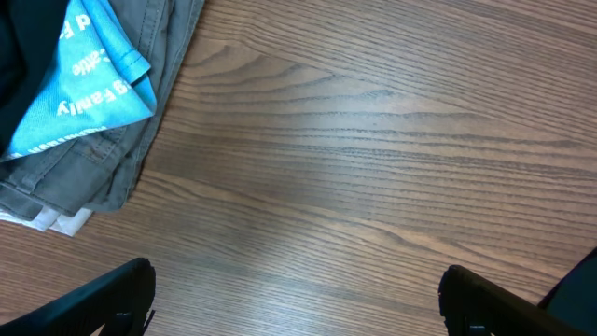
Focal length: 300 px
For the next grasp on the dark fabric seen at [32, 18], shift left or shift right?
Left.

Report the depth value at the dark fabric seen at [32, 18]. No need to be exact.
165 mm.

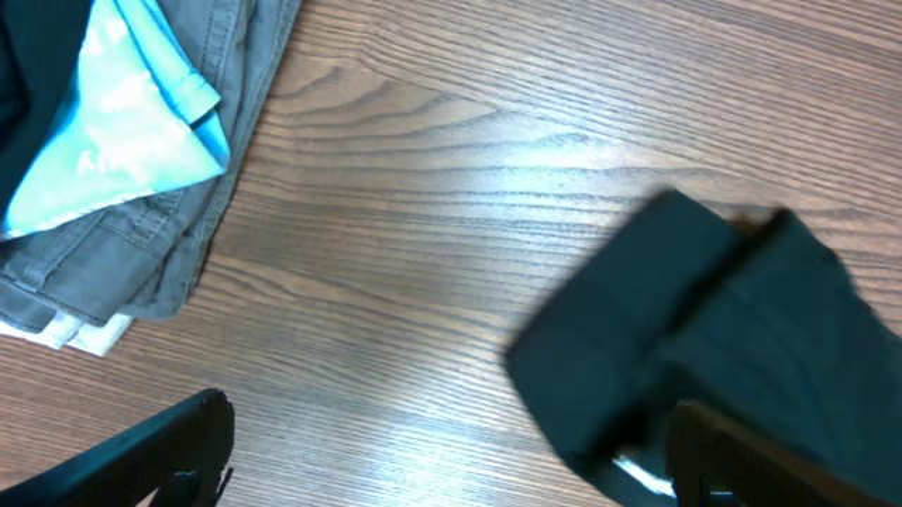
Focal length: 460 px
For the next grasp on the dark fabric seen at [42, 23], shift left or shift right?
Left.

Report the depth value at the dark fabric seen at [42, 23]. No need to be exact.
164 mm.

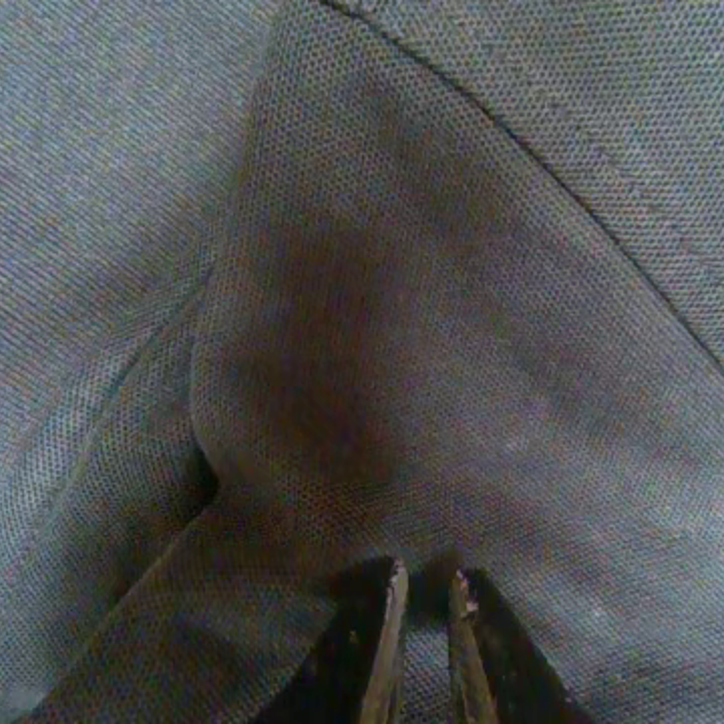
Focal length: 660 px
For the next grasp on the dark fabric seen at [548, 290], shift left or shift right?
Right.

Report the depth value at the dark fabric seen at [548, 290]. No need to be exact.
101 mm.

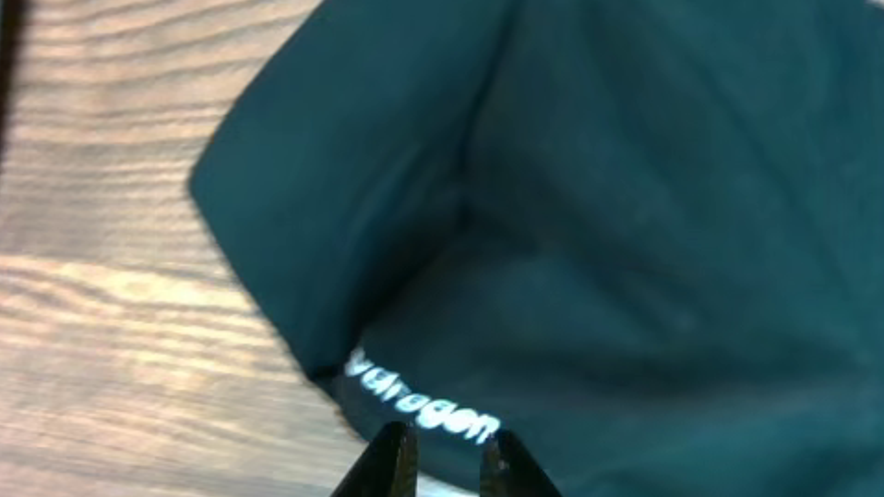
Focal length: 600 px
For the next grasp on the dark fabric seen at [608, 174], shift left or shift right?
Right.

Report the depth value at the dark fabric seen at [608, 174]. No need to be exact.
191 mm.

